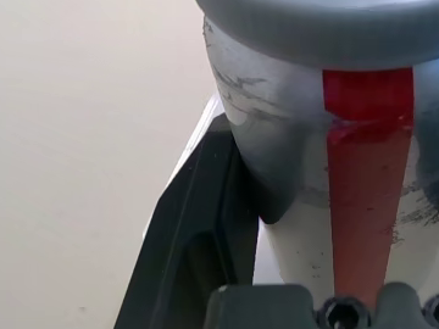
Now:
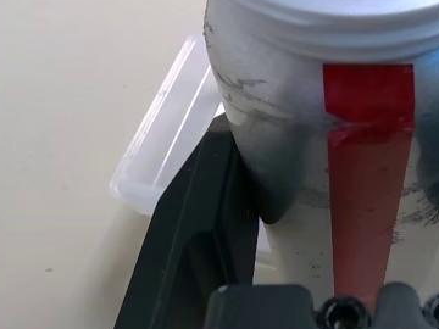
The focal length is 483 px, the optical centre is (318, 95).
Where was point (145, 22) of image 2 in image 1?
[168, 72]
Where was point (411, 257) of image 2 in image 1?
on the gripper
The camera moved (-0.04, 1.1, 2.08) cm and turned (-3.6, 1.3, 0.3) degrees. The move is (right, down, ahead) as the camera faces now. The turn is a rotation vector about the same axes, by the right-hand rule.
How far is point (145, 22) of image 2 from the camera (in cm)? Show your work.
Same point in image 1: (168, 72)
Lens distortion: small
Without the rotation = (168, 72) rotated by (3.6, -1.3, -0.3) degrees = (155, 42)
Shift in y = 42 − 22 = 20 px
Pixels from centre = 42 − 95 = -53 px
Depth = (focal length × move down − pixels from centre × move ahead) ÷ shift = (483 × 1.1 − (-53) × 2.08) ÷ 20 = (531.3 − (-110.24)) ÷ 20 = 641.54 ÷ 20 = 32.1 cm
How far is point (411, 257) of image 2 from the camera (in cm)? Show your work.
Same point in image 1: it moves with the camera, so can't triangulate
Estimated depth ≈ 10.6 cm
